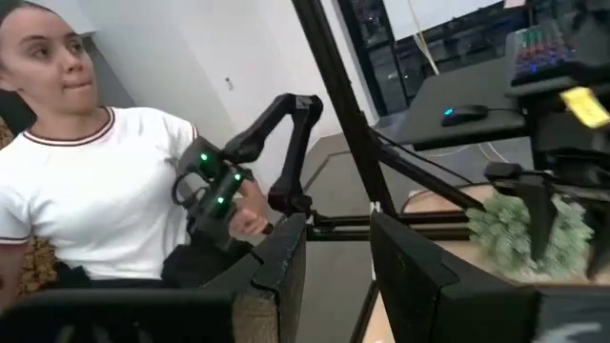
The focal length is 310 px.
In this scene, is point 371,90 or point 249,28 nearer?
point 249,28

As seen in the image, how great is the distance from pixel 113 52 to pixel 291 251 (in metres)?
3.70

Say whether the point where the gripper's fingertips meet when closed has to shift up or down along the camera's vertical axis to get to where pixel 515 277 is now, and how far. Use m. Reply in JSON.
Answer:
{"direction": "down", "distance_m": 0.134}

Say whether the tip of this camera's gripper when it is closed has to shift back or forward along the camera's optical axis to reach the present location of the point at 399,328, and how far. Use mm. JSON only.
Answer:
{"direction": "back", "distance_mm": 29}

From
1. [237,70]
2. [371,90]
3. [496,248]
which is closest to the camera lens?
[496,248]

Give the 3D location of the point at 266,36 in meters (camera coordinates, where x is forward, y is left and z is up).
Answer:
(3.147, 0.459, 1.388)

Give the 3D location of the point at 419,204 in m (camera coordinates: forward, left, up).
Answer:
(0.731, -0.258, -0.076)

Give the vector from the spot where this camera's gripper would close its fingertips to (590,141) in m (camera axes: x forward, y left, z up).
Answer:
(0.152, -0.229, 0.045)

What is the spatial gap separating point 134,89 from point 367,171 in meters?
3.30

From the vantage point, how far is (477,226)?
47.4cm

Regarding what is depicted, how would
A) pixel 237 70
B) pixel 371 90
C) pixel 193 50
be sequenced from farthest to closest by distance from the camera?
pixel 371 90 → pixel 237 70 → pixel 193 50

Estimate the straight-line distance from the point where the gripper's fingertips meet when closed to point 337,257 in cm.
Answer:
62.4

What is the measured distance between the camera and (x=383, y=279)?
9.0 cm

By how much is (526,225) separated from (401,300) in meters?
0.45

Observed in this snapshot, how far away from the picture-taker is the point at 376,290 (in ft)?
1.90

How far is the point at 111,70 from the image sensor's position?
10.024ft

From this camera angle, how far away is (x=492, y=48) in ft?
9.34

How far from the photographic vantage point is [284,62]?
3.24 meters

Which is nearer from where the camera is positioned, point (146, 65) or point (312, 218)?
point (312, 218)

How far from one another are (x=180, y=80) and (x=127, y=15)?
0.69 metres

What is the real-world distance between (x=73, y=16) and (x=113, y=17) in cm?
40.4

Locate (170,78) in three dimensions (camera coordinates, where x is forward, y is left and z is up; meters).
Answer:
(2.967, 1.365, 0.906)

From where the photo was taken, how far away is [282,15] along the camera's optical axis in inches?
117.56

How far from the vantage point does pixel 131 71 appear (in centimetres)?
305.2

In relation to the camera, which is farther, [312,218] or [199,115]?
[199,115]

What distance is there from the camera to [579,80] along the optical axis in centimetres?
28.9

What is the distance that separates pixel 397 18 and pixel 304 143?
2571 millimetres
